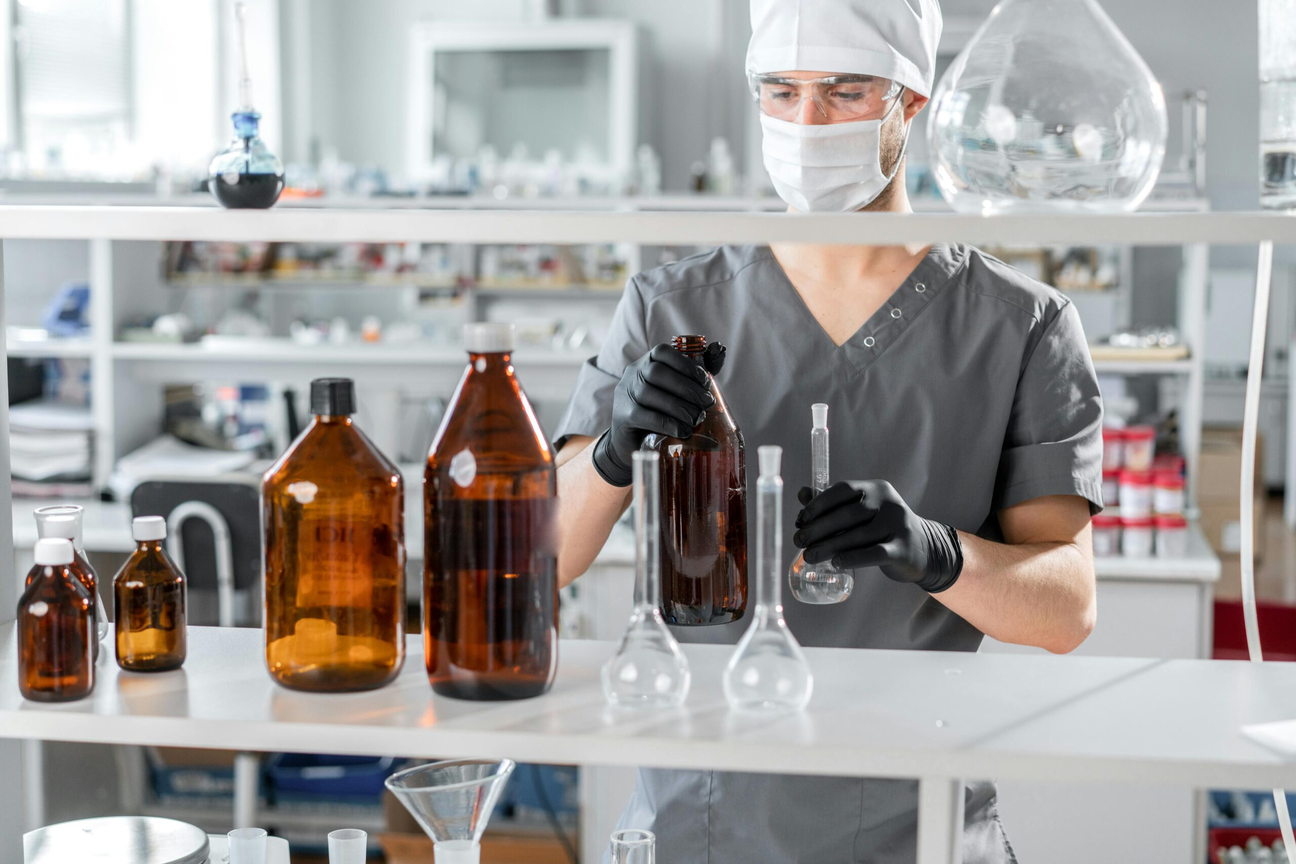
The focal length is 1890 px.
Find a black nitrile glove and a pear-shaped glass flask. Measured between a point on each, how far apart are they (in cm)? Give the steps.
Black nitrile glove: at (878, 534), depth: about 146.4 cm
Pear-shaped glass flask: at (769, 633), depth: about 137.2 cm
Offset across the image: about 11.3 cm
Depth offset = 146.4 - 137.2 = 9.2 cm
Straight-line distance = sqrt(offset across the image^2 + depth offset^2) = sqrt(11.3^2 + 9.2^2) = 14.6 cm
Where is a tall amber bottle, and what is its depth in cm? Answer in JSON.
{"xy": [490, 534], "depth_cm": 135.9}
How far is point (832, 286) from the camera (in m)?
1.928
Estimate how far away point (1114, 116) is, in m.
1.352
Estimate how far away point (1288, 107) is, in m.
1.395
